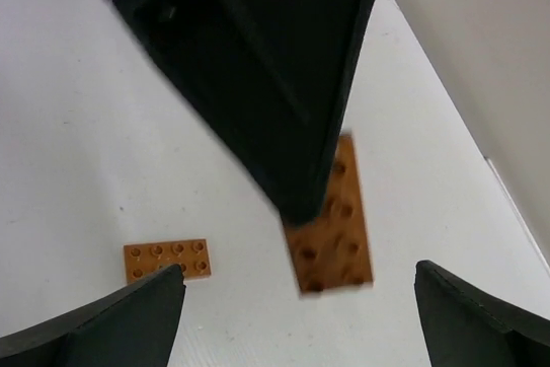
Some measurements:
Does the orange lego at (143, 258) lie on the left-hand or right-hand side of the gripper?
left
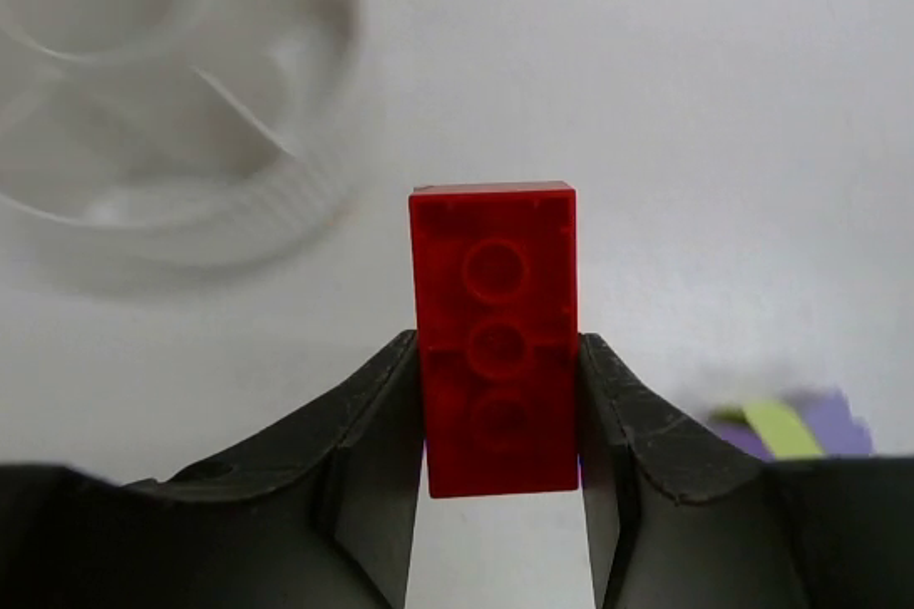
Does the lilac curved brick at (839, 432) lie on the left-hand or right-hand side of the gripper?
right
